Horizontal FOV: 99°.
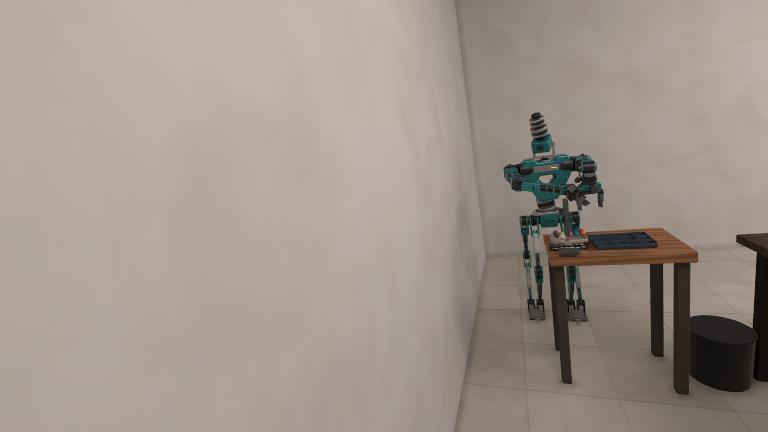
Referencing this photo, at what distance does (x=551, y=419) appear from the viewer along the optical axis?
166.7 cm

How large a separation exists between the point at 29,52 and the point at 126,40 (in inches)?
3.96

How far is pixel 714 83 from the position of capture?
2852 mm

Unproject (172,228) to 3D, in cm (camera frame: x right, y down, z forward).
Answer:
(-26.9, 1.6, 41.6)

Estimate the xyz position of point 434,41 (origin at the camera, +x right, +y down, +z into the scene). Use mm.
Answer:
(333, -1152, 2163)

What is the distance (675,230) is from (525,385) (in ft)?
8.404

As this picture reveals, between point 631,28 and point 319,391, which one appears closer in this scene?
point 319,391

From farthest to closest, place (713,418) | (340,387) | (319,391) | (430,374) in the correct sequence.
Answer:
(713,418) → (430,374) → (340,387) → (319,391)

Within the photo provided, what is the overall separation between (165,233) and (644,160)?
3.957 meters

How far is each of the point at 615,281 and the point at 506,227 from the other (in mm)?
1178

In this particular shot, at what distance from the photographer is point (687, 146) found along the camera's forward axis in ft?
9.917

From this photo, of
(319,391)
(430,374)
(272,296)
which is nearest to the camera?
(272,296)

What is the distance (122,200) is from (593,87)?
3.823 metres

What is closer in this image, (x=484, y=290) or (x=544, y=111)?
(x=484, y=290)

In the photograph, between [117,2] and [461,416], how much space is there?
6.793 feet

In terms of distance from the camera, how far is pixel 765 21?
2.653 meters

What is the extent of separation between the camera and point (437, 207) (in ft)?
5.932

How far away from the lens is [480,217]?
12.515 ft

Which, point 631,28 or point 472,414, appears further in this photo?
point 631,28

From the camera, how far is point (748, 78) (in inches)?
109.06

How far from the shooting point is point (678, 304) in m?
1.576

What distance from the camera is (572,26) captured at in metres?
3.095

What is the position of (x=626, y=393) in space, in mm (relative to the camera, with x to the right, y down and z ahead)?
(1287, 942, 1738)
